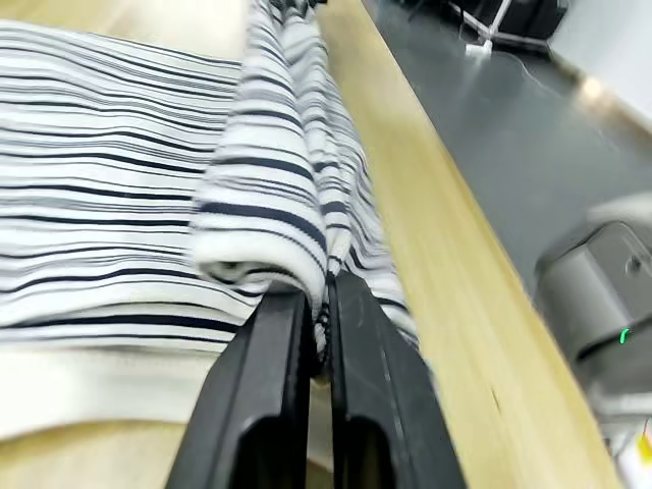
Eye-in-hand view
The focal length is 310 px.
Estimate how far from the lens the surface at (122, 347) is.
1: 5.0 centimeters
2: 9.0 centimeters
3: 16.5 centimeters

2

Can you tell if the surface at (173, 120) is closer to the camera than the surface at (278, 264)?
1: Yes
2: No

2

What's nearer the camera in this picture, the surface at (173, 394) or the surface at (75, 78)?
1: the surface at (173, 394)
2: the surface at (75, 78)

1

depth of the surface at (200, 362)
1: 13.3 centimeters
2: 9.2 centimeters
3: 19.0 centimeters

2

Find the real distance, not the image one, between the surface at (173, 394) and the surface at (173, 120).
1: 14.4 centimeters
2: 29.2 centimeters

1

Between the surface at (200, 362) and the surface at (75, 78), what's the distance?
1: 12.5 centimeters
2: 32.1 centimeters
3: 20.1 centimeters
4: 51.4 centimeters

3

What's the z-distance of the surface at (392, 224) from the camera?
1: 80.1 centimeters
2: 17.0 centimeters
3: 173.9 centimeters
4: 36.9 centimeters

2

